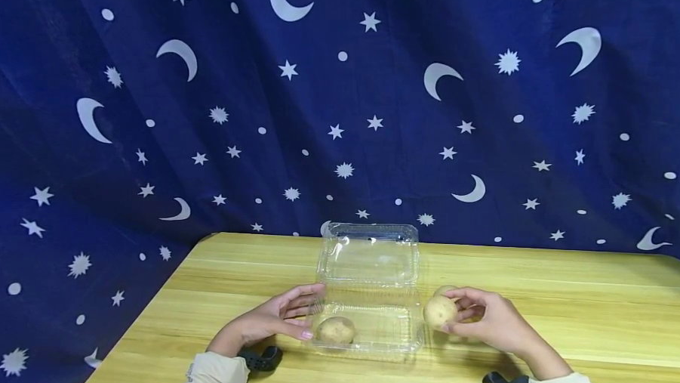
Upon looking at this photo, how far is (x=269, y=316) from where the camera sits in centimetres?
49.5

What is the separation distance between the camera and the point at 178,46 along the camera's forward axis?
57.7cm

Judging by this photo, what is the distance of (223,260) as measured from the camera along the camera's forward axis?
718 millimetres

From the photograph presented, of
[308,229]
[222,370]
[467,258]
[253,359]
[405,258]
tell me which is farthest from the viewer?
[308,229]

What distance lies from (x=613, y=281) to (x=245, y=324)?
64.1cm

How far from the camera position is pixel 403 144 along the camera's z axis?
62.5 cm

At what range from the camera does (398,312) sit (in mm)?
567

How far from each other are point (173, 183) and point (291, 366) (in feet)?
1.38

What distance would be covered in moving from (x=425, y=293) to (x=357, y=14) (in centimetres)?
50.1

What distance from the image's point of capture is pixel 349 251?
2.062ft

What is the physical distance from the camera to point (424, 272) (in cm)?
65.6

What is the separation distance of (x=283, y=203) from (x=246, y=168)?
0.11 meters

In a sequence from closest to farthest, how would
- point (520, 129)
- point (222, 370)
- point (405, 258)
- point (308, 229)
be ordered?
point (222, 370) < point (520, 129) < point (405, 258) < point (308, 229)

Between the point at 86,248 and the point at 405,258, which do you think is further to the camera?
the point at 405,258

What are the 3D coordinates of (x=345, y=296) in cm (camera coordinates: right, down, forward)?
(1.0, 20.6, 59.6)

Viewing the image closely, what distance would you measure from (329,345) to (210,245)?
0.39 meters

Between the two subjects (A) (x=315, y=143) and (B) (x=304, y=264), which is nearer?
(A) (x=315, y=143)

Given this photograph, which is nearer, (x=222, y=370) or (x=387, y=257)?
(x=222, y=370)

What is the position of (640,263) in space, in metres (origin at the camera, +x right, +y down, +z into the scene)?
(0.583, 0.153, 0.638)

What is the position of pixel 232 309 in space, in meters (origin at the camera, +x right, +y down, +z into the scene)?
(-0.192, 0.233, 0.610)

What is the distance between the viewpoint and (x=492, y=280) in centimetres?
62.0

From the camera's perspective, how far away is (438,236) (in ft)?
2.40

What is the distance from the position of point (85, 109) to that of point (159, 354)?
39.9 cm
